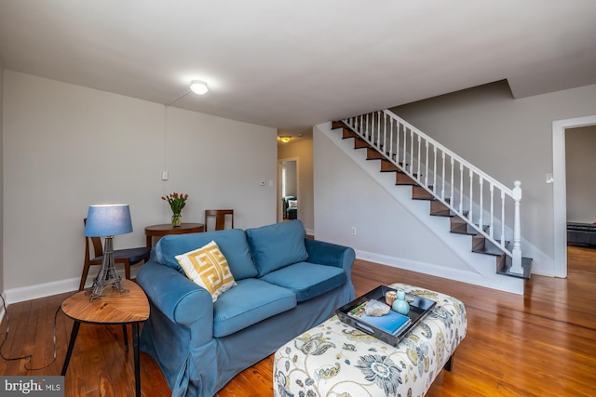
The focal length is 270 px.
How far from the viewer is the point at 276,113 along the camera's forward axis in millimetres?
4148

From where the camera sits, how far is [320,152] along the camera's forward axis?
16.5 ft

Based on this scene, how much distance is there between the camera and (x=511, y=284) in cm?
295

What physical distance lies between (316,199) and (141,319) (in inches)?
162

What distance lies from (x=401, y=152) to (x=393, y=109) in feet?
3.23

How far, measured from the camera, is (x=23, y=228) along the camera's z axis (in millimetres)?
2742

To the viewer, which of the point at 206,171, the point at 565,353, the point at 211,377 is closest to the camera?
the point at 211,377

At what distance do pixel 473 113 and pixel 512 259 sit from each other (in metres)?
2.25

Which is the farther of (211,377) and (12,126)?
(12,126)

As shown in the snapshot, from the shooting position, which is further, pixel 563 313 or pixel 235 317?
pixel 563 313

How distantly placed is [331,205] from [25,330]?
4.07 meters

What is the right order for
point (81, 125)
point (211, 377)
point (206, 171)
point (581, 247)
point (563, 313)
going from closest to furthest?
point (211, 377) → point (563, 313) → point (81, 125) → point (206, 171) → point (581, 247)

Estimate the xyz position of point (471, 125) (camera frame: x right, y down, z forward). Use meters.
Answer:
(2.64, -1.12, 4.05)

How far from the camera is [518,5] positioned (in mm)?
1739

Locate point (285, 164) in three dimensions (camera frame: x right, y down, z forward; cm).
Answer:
(-45, -122, 947)

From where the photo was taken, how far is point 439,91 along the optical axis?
3258 mm

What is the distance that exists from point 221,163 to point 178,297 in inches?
126

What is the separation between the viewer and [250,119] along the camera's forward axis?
14.6ft

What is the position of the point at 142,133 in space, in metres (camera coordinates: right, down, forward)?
(-2.04, -0.86, 3.50)

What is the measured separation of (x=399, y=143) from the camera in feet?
14.4

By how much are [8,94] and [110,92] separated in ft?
2.85

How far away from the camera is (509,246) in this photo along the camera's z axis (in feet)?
11.9
